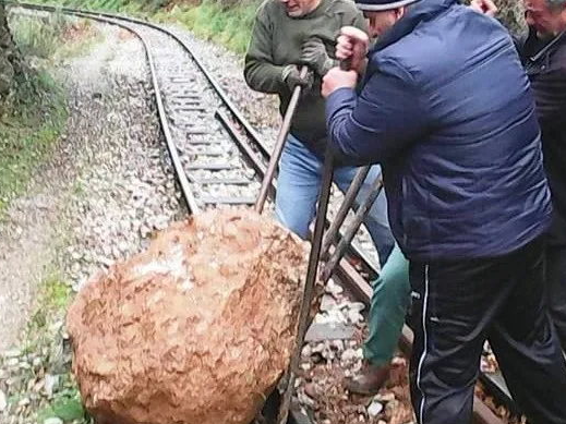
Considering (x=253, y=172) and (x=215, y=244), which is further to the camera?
(x=253, y=172)

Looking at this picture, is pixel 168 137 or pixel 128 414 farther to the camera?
pixel 168 137

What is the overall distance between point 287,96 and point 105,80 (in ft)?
41.0

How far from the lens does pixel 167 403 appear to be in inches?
161

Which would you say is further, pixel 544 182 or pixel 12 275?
pixel 12 275

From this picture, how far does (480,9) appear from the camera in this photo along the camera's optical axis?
13.3ft

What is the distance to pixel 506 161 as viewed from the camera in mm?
3354

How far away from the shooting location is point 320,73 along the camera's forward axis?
4743 millimetres

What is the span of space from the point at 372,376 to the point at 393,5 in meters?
2.24

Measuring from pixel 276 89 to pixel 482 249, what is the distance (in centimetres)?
190

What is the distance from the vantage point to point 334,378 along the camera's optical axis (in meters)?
5.26

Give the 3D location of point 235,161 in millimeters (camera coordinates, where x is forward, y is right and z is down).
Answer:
(10160, -503, -532)

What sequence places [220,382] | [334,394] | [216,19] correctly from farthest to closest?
[216,19] > [334,394] > [220,382]

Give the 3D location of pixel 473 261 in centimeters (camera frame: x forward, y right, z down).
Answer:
(342, 69, 18)

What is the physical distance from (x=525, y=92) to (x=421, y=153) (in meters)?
0.45

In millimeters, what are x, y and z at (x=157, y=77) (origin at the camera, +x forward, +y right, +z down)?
(16499, -2135, -2298)

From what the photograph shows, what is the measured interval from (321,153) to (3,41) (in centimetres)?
993

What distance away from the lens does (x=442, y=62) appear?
3220 millimetres

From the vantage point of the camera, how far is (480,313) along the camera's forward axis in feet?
11.7

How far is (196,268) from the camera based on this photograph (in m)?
4.31

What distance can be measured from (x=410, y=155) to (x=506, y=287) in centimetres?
63

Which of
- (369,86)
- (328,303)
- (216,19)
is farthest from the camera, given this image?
(216,19)

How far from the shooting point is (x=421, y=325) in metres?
3.72
